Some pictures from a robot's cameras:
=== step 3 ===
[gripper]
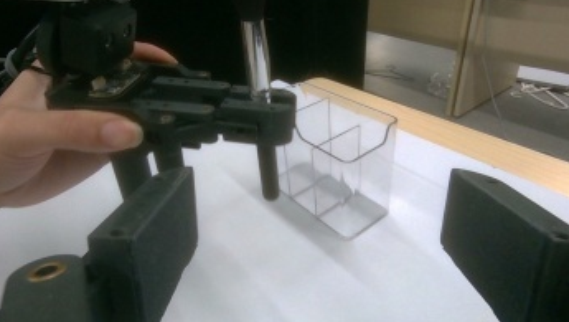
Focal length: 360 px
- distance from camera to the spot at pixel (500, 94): 198.0 centimeters
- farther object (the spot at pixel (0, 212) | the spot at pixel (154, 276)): The spot at pixel (0, 212)
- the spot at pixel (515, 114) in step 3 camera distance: 180.0 centimeters
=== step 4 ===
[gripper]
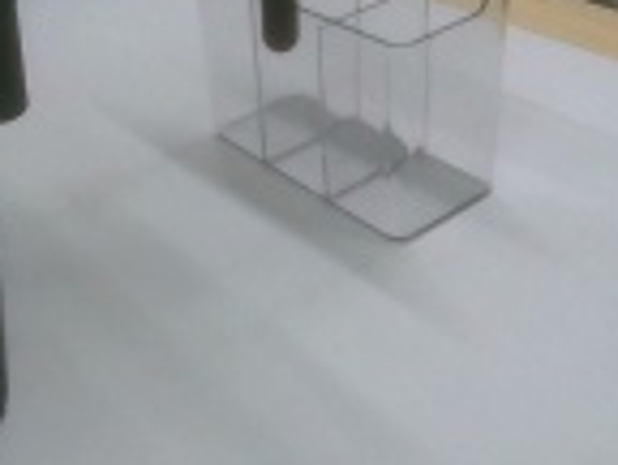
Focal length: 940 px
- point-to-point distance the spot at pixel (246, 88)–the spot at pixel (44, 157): 10.7 centimeters
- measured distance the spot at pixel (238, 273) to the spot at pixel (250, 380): 5.8 centimeters
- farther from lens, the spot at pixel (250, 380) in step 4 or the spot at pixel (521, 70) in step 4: The spot at pixel (521, 70) in step 4
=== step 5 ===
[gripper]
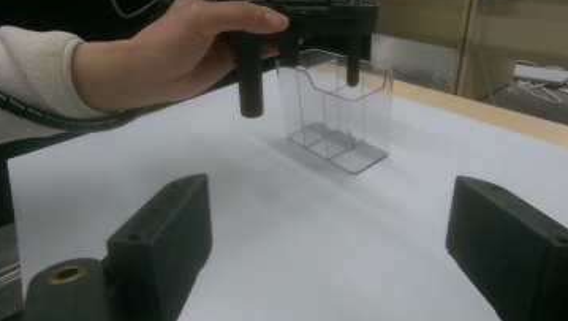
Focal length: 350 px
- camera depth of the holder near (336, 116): 34.5 centimeters
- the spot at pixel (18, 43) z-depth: 27.3 centimeters
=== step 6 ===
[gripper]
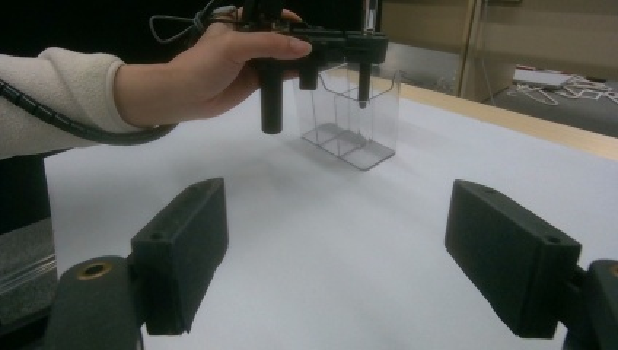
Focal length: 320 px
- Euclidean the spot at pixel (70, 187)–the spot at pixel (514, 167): 53.3 centimeters
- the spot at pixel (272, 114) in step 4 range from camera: 39.9 centimeters
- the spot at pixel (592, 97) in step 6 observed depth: 186.9 centimeters
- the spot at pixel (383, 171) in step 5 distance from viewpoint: 36.7 centimeters
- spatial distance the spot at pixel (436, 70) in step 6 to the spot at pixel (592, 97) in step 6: 93.7 centimeters
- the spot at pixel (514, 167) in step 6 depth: 34.4 centimeters
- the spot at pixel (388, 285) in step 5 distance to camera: 25.0 centimeters
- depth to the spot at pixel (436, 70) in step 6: 236.9 centimeters
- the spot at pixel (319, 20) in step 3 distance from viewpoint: 118.5 centimeters
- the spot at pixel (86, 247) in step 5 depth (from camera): 32.5 centimeters
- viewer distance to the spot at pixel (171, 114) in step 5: 55.4 centimeters
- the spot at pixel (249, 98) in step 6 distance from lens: 57.6 centimeters
